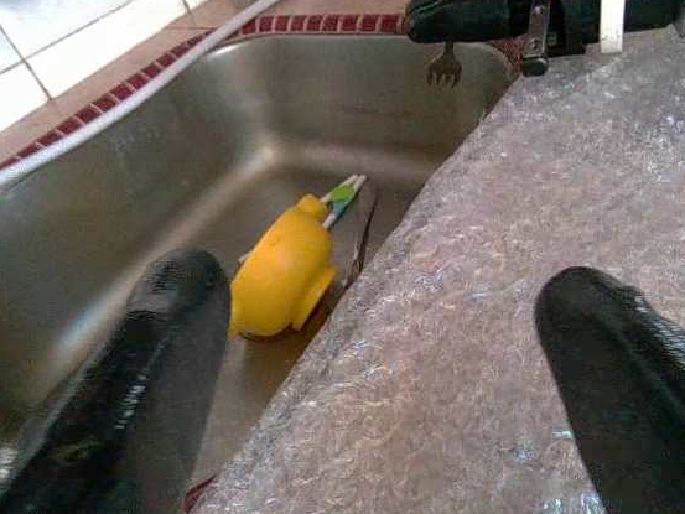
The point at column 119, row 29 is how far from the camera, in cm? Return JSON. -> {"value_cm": 50}
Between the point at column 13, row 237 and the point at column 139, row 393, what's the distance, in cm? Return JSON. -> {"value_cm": 38}
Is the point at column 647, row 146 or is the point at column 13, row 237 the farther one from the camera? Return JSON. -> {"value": "point at column 13, row 237"}
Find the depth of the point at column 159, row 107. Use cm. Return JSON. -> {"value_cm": 45}
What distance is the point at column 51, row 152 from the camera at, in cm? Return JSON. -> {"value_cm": 39}
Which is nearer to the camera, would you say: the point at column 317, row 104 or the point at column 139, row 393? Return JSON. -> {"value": "point at column 139, row 393"}
